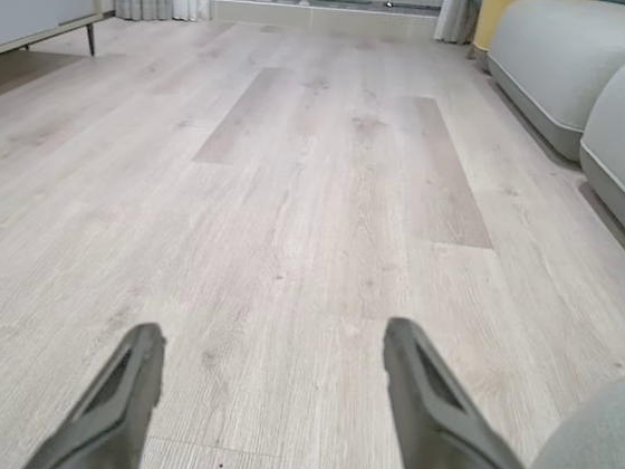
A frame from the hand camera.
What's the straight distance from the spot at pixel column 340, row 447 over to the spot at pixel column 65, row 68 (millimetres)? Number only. 2164
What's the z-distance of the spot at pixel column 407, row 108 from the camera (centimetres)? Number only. 215.4
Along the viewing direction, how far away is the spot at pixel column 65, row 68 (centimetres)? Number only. 230.3
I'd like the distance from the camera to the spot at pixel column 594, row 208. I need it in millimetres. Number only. 1440
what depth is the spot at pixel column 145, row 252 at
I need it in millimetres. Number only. 1070
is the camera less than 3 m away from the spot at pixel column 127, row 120 yes
